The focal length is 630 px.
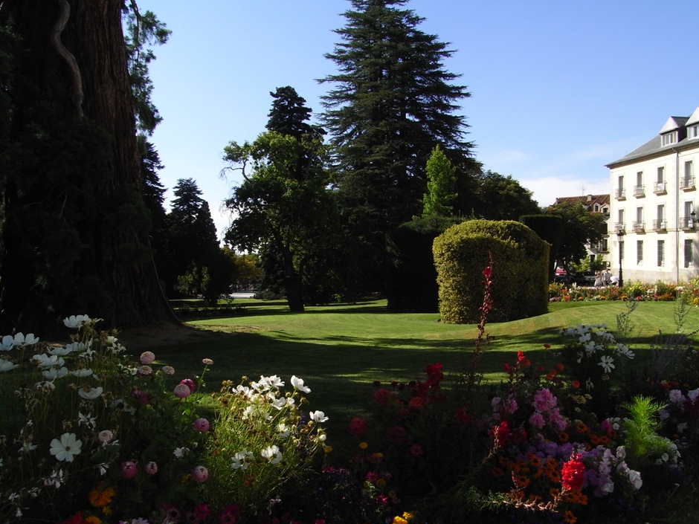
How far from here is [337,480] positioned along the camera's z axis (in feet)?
11.1

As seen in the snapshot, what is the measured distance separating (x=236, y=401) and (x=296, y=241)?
2570 centimetres

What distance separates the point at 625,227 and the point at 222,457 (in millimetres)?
54743

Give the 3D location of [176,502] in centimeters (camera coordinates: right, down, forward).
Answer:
(-77, 107, 280)

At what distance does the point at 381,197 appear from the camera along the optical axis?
3473cm

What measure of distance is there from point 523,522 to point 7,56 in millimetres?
9195

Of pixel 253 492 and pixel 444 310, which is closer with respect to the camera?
pixel 253 492

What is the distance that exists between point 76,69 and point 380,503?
9986 mm

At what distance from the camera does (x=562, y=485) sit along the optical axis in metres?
3.25

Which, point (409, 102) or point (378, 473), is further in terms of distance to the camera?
point (409, 102)

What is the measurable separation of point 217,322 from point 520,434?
16.5 meters

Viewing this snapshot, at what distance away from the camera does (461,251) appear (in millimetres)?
17089

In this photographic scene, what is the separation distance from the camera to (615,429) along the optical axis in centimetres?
422

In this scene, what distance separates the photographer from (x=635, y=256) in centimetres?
5122

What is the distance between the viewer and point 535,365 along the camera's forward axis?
20.0 ft

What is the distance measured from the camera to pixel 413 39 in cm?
3734

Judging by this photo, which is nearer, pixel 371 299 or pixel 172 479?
pixel 172 479

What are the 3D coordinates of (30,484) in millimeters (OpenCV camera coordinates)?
(-1304, 911, 2586)

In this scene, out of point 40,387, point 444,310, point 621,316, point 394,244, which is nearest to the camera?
point 40,387

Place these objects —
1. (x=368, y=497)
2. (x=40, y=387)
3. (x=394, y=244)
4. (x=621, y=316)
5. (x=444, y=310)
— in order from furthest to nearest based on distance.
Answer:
(x=394, y=244) > (x=444, y=310) > (x=621, y=316) > (x=368, y=497) > (x=40, y=387)

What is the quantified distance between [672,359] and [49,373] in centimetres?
526

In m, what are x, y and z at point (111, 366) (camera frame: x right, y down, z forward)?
(-1.17, 0.52, 3.12)

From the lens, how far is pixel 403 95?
118ft
